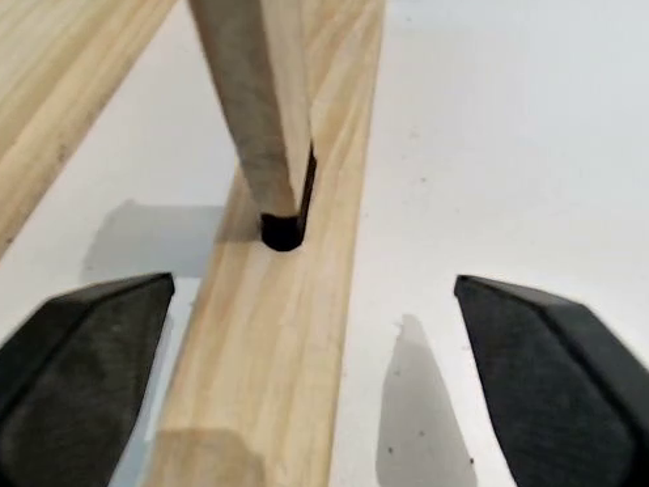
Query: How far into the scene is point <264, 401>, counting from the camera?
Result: 7.9 centimetres
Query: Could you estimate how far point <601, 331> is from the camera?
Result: 6.5 centimetres
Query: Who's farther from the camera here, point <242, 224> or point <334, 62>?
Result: point <334, 62>
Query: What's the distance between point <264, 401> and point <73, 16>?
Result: 16.0 centimetres
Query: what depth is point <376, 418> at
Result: 10.0 centimetres
